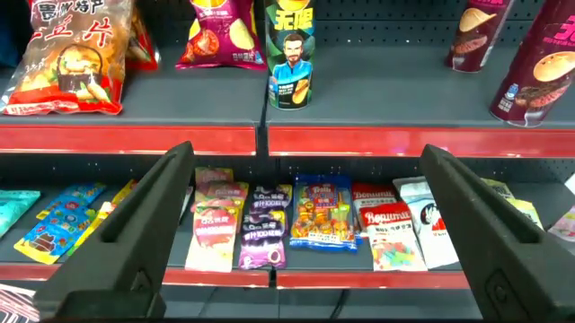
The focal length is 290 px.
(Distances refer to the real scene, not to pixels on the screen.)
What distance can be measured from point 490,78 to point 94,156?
39.60 inches

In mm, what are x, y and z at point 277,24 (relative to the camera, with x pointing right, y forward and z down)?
(-13, 359, -173)

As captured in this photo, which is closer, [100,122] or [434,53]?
[100,122]

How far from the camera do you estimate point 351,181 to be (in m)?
0.880

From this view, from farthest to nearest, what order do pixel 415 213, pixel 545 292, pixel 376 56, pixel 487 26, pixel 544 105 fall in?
pixel 415 213, pixel 376 56, pixel 487 26, pixel 544 105, pixel 545 292

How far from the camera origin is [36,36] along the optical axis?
1.488 ft

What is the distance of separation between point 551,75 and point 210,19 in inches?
19.17

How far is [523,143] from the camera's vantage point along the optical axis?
406 mm

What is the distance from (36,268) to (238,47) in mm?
776

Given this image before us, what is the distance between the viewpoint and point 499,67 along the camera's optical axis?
20.91 inches

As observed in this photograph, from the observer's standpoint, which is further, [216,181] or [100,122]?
[216,181]

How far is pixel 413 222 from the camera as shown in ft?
2.443

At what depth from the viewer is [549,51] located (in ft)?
1.153

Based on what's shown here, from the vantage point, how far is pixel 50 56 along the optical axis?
0.433 m

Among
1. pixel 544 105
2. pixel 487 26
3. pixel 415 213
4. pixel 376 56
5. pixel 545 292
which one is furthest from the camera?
pixel 415 213

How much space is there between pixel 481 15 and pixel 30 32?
2.745ft

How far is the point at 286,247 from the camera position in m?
0.717

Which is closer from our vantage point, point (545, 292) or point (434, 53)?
point (545, 292)

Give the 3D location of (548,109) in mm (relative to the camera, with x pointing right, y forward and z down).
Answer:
(342, 387, -76)

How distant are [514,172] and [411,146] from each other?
27.25 inches

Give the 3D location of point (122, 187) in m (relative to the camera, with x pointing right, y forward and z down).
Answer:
(-0.503, 0.893, 0.066)

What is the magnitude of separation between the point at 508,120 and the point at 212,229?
624 millimetres

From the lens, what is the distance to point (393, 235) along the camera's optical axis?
0.718 meters
